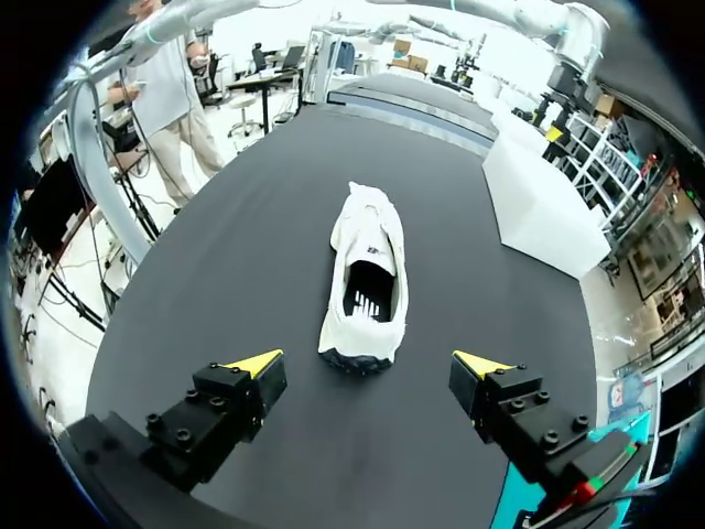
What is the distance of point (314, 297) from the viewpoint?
309 mm

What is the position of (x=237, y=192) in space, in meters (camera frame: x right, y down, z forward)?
(-0.270, -0.162, 0.400)

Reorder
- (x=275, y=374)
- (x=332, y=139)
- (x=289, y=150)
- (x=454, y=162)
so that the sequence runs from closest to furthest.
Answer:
(x=275, y=374) → (x=289, y=150) → (x=332, y=139) → (x=454, y=162)

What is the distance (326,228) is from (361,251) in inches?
6.00

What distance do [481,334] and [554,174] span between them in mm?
572

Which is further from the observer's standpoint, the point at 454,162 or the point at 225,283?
the point at 454,162

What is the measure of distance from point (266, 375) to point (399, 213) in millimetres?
393

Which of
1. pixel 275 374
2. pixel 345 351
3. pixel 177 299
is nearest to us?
pixel 275 374

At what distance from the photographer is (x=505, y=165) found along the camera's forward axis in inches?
18.86

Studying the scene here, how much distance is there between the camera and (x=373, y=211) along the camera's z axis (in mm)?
291

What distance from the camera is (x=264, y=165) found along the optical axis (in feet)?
1.516

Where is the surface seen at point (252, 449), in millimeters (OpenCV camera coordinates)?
(-134, 205, 182)

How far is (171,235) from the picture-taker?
1.035 feet

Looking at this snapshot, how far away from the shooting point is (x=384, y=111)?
3.184 feet

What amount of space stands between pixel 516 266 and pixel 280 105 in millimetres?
3671

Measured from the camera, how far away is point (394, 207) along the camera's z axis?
441 mm

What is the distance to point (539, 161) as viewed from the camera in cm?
50.1

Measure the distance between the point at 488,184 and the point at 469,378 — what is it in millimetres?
656

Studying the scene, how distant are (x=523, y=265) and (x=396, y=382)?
0.377 m

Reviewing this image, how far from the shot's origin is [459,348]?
0.300 m

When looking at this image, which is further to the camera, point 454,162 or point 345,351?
point 454,162

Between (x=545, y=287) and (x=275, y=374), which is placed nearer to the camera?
(x=275, y=374)

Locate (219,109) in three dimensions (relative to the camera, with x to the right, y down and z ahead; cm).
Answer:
(-249.2, -269.7, 254.0)
